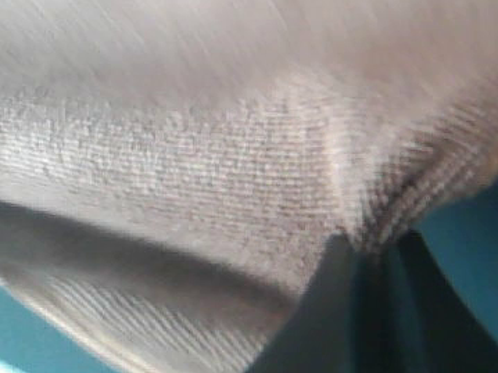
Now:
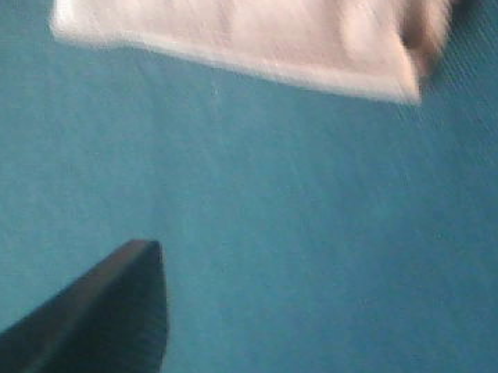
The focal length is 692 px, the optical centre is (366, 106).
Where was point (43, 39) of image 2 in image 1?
out of view
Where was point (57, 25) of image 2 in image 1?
out of view
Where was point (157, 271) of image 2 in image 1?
on the gripper
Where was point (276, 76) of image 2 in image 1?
out of view
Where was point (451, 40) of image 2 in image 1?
out of view
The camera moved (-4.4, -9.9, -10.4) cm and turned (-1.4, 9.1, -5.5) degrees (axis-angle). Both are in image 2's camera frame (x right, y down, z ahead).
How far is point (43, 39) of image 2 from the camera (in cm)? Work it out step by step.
In image 1: out of view, so can't triangulate
Depth by eye ≈ 31.0 cm
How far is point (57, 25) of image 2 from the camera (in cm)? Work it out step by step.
In image 1: out of view, so can't triangulate
Depth by eye ≈ 30.4 cm
